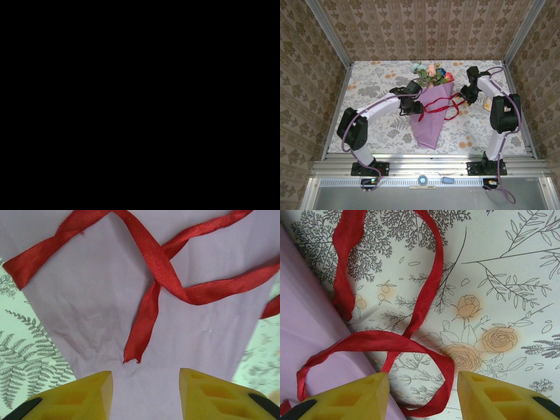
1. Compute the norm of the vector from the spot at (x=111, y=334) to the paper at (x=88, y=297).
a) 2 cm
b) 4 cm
b
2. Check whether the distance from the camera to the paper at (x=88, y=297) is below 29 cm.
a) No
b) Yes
b
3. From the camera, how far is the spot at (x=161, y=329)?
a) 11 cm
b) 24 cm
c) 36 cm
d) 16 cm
d
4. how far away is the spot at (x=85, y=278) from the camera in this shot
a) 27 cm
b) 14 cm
b
